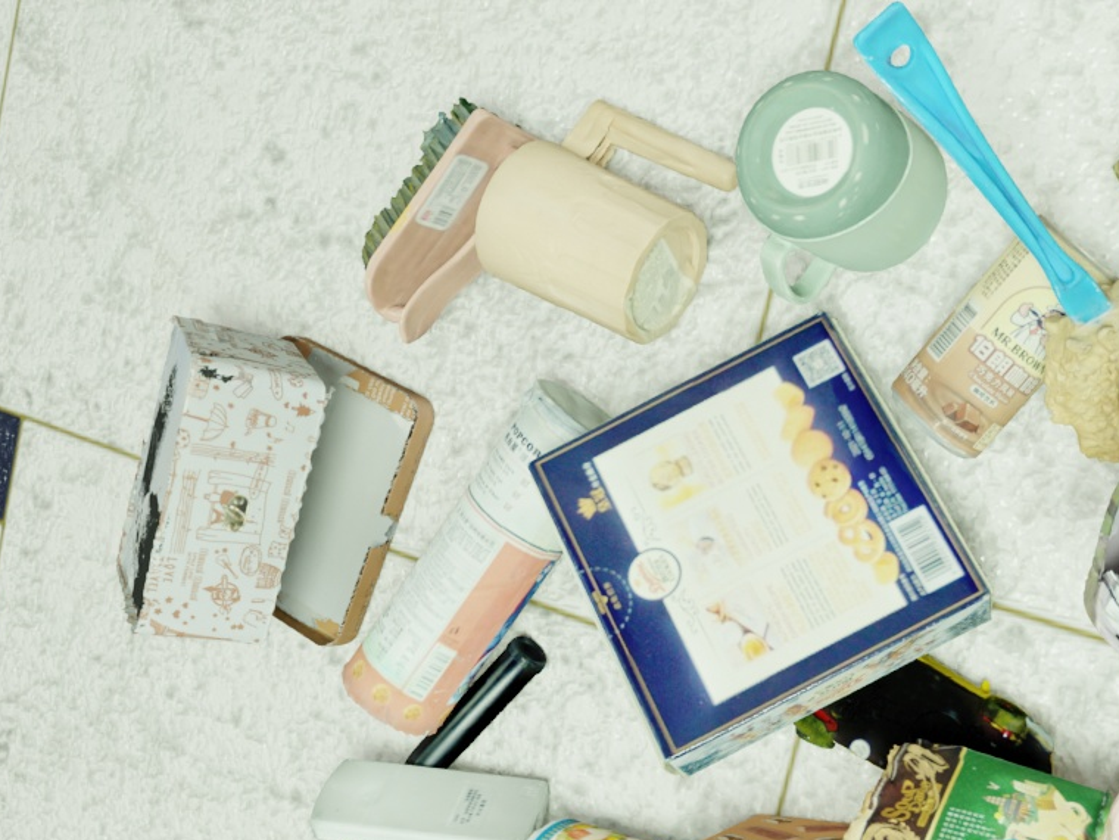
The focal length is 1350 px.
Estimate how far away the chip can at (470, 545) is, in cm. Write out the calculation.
Edges: (589, 399), (375, 719)
True size parallel to the image plane: about 22.5 cm
Apparent size = sqrt((589 - 375)^2 + (719 - 399)^2) = 385 px
Depth = focal length * true size / apparent size = 1350 * 22.5 / 385 = 78.9 cm
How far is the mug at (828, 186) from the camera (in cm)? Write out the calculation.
Edges: (803, 71), (802, 303)
True size parallel to the image plane: about 11.8 cm
Apparent size = sqrt((803 - 802)^2 + (303 - 71)^2) = 232 px
Depth = focal length * true size / apparent size = 1350 * 11.8 / 232 = 68.7 cm
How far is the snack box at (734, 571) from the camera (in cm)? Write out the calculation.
Edges: (598, 624), (916, 459)
True size parallel to the image plane: about 18.5 cm
Apparent size = sqrt((916 - 598)^2 + (624 - 459)^2) = 358 px
Depth = focal length * true size / apparent size = 1350 * 18.5 / 358 = 69.8 cm
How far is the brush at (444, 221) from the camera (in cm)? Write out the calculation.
Edges: (503, 120), (383, 318)
True size parallel to the image plane: about 13.9 cm
Apparent size = sqrt((503 - 383)^2 + (318 - 120)^2) = 232 px
Depth = focal length * true size / apparent size = 1350 * 13.9 / 232 = 80.9 cm
